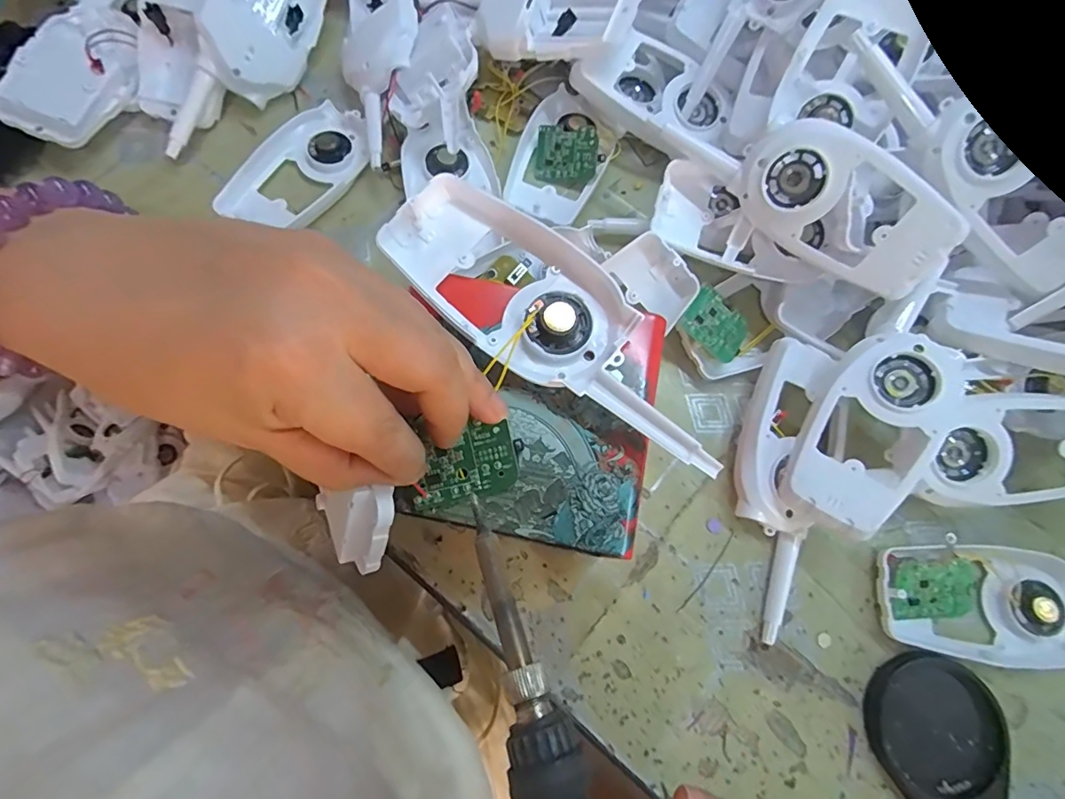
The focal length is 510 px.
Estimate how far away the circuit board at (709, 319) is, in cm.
30.7
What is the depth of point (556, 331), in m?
0.211
